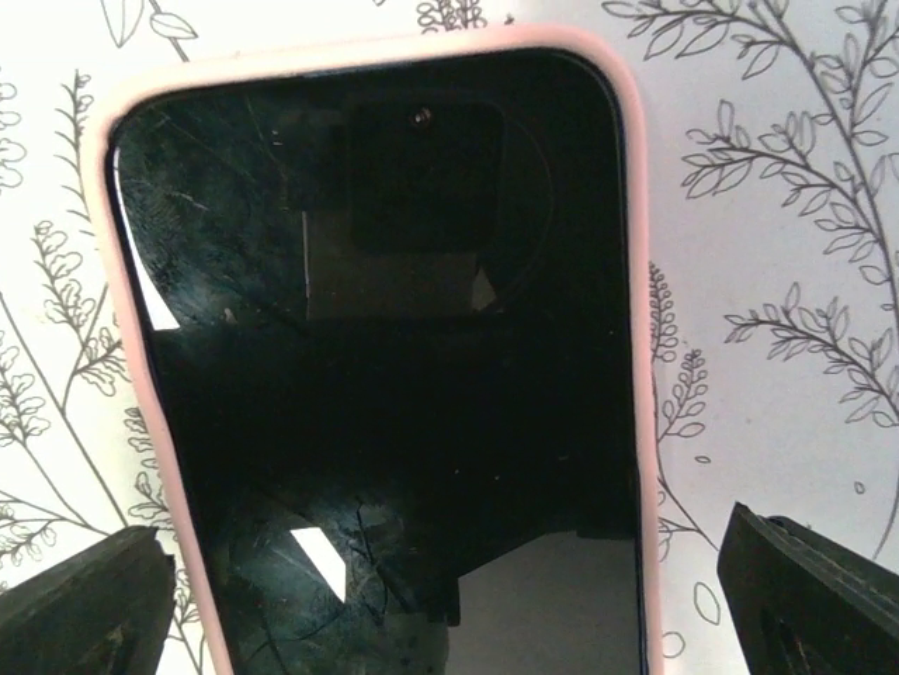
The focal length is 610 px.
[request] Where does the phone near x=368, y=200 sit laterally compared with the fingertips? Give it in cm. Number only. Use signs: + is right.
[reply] -1.5
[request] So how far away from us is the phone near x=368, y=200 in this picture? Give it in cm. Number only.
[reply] 9.3
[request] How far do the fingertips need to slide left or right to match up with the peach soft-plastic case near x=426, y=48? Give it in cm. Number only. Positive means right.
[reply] -0.6
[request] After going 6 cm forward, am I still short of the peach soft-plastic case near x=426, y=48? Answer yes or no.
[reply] no
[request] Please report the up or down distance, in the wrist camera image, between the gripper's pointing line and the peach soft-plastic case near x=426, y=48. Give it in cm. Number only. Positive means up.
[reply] 7.3
